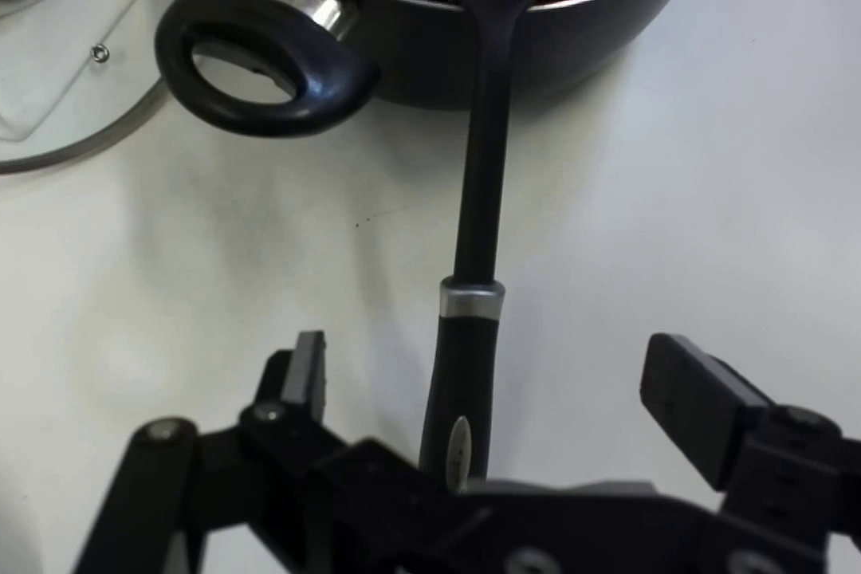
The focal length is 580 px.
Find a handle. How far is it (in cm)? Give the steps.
Location: (260, 33)
Opposite edges: (159, 68), (377, 68)
Size in pixels = 377 - 159 = 218 px
Actual size ≈ 7.9 cm
Depth = focal length · actual size / size in pixels = 580 · 7.9 / 218 = 21.0 cm
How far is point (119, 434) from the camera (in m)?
0.291
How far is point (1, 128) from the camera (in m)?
0.322
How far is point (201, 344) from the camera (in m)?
0.299
